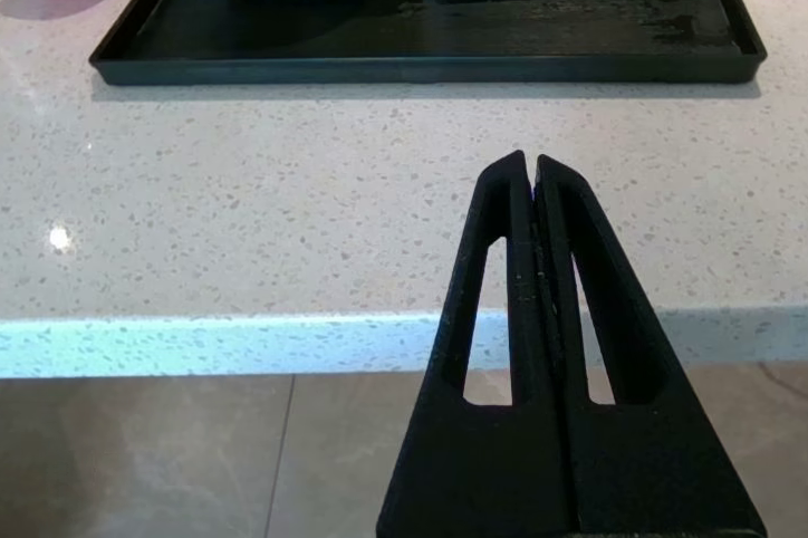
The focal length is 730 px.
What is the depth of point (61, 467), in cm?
119.4
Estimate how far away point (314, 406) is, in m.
1.245
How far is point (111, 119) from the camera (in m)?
0.372
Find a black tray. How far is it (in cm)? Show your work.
Pixel: (638, 31)
Edges: (128, 5), (742, 3)
Size in the image = √((742 - 128)² + (5 - 3)²) = 614 px
Actual size ≈ 35.6 cm
Distance from the camera = focal length · actual size / size in the image = 730 · 35.6 / 614 = 42.3 cm
